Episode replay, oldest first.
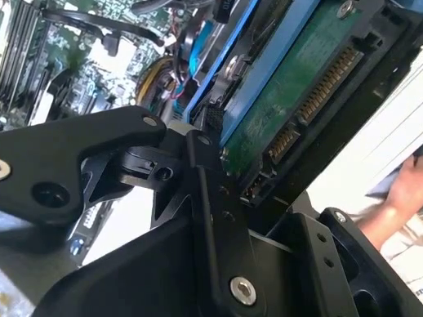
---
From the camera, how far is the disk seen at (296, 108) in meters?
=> 0.100
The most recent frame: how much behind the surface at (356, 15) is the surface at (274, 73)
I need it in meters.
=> 0.033
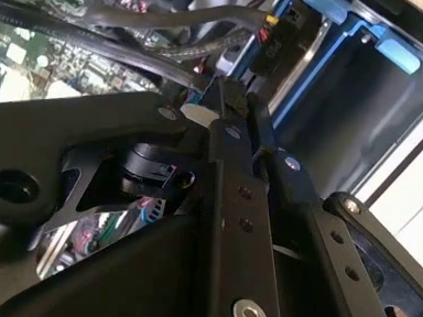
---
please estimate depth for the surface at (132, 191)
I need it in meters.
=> 0.104
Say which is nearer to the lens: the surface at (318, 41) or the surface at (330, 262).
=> surface at (330, 262)
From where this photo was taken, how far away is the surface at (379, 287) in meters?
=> 0.104
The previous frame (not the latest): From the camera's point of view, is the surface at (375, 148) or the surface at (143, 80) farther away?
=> surface at (375, 148)
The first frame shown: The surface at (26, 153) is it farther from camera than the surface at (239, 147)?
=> No.
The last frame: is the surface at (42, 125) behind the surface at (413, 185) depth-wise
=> No.
